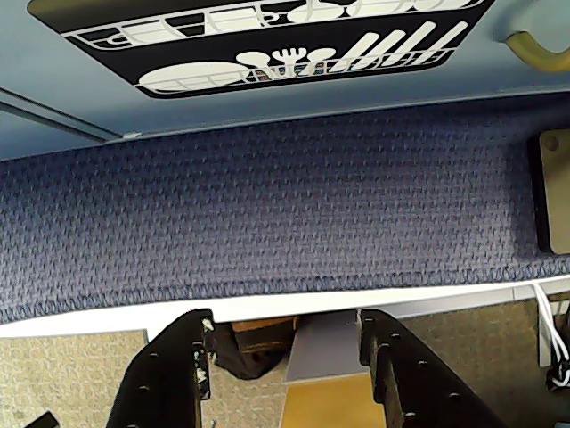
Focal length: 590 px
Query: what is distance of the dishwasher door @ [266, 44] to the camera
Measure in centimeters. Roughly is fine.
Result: 18 centimeters
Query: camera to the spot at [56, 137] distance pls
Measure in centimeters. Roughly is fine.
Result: 25 centimeters
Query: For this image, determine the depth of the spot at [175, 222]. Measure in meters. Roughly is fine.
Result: 0.28 meters
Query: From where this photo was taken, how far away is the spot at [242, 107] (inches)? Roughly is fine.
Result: 10 inches
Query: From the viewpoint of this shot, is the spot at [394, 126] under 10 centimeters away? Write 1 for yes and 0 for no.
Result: 0
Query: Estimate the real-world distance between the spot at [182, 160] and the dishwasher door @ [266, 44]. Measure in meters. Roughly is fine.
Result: 0.11 meters
